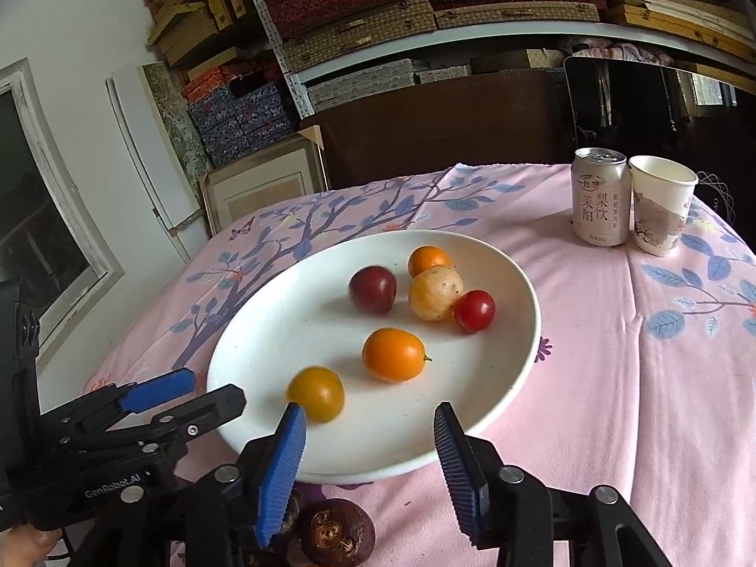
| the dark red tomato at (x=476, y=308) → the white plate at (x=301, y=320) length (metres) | 0.165 |
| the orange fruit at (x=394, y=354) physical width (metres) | 0.039 |
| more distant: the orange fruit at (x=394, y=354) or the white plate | white plate |
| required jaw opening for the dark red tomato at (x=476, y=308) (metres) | 0.031 |
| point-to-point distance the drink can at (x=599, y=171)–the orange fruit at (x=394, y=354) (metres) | 0.249 |
